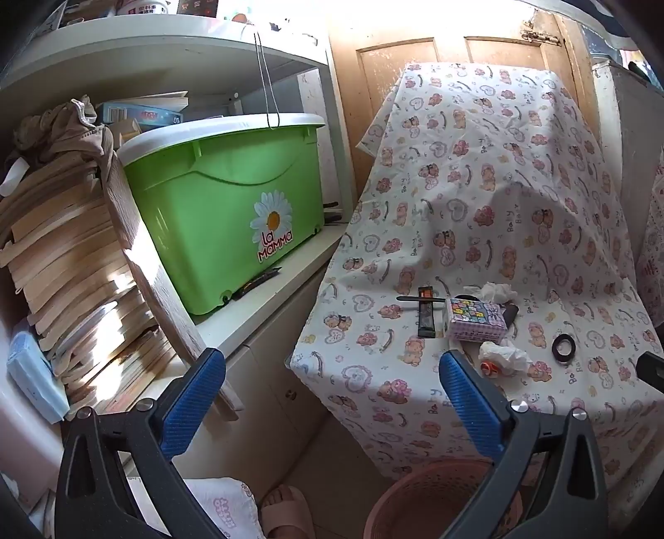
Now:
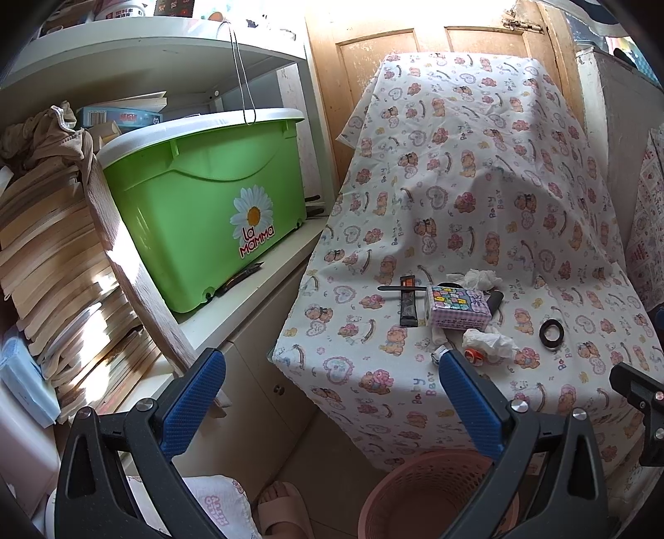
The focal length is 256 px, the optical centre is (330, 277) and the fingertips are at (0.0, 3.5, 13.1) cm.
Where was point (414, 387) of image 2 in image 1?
[431, 397]
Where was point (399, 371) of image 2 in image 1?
[417, 381]
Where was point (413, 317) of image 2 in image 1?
[430, 328]
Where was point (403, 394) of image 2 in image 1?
[420, 404]
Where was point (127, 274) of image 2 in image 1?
[146, 274]
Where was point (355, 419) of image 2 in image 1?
[368, 427]
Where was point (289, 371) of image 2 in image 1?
[306, 378]
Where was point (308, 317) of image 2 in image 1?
[327, 325]
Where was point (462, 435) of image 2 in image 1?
[472, 445]
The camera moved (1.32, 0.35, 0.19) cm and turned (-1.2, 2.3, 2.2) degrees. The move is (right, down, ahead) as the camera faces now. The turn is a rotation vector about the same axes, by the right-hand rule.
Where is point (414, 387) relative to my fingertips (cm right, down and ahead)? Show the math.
Match in image 1: (431, 397)
Lens distortion: too large to triangulate
Depth by eye ≈ 21.7 cm
Right of the camera ≈ 8.0 cm
Down from the camera ≈ 10.4 cm
From the fingertips = (right, down, depth) - fingertips = (8.0, 10.4, 21.7) - (0.0, 3.5, 13.1) = (8.0, 6.9, 8.6) cm
Between the fingers? no
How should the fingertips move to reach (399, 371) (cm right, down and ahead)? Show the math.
Match in image 1: (417, 381)
Lens distortion: too large to triangulate
Depth by eye ≈ 23.7 cm
Right of the camera ≈ 6.9 cm
Down from the camera ≈ 9.4 cm
From the fingertips = (right, down, depth) - fingertips = (6.9, 9.4, 23.7) - (0.0, 3.5, 13.1) = (6.9, 5.9, 10.6) cm
Between the fingers? no
